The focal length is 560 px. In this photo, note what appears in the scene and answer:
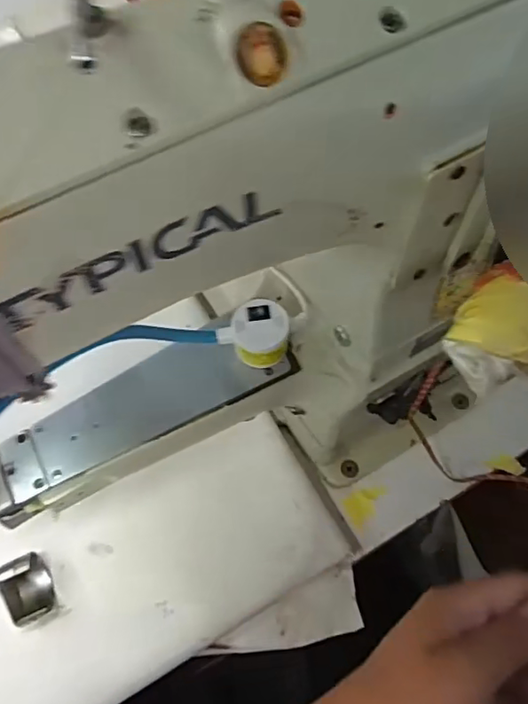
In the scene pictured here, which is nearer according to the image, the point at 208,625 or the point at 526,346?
the point at 526,346

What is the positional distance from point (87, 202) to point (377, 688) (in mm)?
254

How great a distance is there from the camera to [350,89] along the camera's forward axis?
0.182 m

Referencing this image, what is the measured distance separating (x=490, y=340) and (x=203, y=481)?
30.1 cm

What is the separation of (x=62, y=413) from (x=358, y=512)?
272mm

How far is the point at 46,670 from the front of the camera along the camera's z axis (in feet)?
1.382

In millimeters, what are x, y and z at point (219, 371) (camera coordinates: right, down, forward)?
(-29, 13, 374)

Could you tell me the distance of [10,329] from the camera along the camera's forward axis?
187 millimetres

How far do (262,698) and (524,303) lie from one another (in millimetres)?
851

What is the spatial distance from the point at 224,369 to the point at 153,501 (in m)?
0.162

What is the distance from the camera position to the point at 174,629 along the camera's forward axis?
433 mm

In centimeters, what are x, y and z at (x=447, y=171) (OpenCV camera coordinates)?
(6.9, -6.8, 21.2)

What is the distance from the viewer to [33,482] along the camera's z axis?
0.344 meters

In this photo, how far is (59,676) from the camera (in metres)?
0.419

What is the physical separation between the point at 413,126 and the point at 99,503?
15.38 inches

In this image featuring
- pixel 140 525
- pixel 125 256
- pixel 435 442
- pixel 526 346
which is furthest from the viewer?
pixel 435 442

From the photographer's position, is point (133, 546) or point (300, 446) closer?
point (133, 546)

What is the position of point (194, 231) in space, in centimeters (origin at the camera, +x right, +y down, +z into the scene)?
(-2.4, -4.2, 19.7)

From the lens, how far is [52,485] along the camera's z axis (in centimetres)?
34.8

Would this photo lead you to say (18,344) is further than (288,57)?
Yes

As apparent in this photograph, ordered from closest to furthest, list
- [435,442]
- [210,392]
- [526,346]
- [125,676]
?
[526,346]
[210,392]
[125,676]
[435,442]

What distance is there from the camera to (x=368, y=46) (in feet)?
0.582

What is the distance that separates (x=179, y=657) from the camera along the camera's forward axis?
42.7cm
